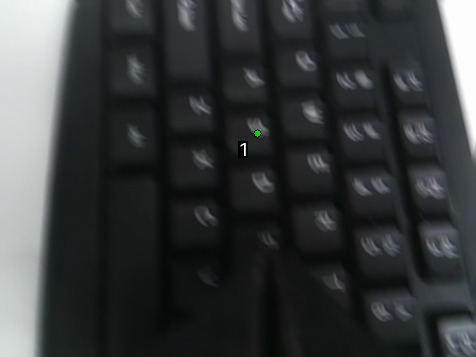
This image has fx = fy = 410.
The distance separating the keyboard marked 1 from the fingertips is 2 in.
